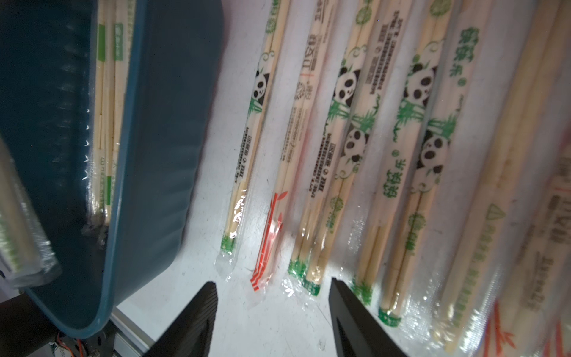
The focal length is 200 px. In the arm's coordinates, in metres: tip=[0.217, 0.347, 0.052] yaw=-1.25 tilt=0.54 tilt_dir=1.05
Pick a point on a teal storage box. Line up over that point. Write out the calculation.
Teal storage box: at (46, 34)
Going straight down, the gripper lands at: (300, 257)
Offset right in the picture ~ -0.219 m
Offset up in the picture ~ 0.160 m
Picture right, in the arm's axes = (cos(yaw), sin(yaw)) = (cos(-1.25), sin(-1.25)) = (0.315, -0.949)
Picture up, in the arm's axes = (-sin(yaw), cos(yaw)) = (0.949, 0.315)
Move = offset right * picture right + offset up * picture up = -0.219 * (0.315, -0.949) + 0.160 * (0.949, 0.315) = (0.083, 0.258) m
New position = tip + move = (0.217, 0.347) + (0.083, 0.258) = (0.300, 0.605) m
Distance to move = sqrt(0.083**2 + 0.258**2) = 0.271 m
Lined up to begin with (within 0.02 m)? 0.271 >= 0.02, so no
